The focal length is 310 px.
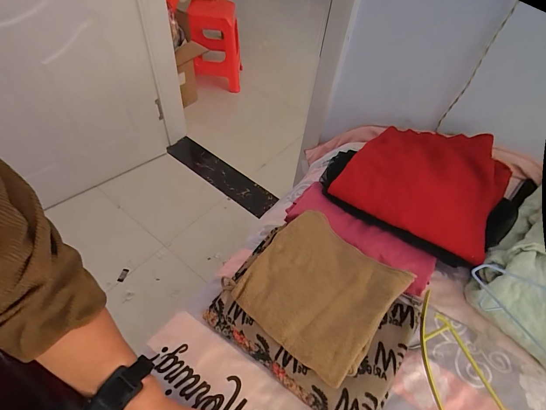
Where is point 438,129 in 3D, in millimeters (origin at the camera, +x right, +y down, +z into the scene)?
(373, -171, 703)

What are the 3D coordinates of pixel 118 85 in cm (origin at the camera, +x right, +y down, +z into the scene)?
(-72.7, -56.2, 146.5)

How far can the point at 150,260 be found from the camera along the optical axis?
133.7cm

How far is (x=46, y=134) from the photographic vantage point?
1.358m

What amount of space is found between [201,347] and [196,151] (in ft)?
4.460

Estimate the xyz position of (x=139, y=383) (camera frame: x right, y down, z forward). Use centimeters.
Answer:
(-15.1, 20.2, 35.1)

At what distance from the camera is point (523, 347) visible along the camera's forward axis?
47.8cm

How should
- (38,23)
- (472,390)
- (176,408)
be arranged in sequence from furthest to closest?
(38,23) → (472,390) → (176,408)

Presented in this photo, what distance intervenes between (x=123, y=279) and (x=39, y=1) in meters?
1.117

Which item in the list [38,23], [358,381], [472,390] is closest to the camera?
[358,381]

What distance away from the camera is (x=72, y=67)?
136.7 centimetres

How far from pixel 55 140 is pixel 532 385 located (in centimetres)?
171.9

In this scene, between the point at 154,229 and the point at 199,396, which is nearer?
the point at 199,396

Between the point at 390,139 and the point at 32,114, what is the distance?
145.7 centimetres

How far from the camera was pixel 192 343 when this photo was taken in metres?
0.496

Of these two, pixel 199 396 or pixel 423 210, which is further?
pixel 423 210

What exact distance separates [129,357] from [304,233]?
0.961ft

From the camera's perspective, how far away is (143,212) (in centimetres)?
150.2

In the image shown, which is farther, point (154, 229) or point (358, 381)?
point (154, 229)

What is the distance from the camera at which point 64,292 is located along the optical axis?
13.54 inches

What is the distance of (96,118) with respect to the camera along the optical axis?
56.16 inches

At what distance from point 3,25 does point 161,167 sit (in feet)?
2.603

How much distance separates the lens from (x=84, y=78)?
4.571 ft
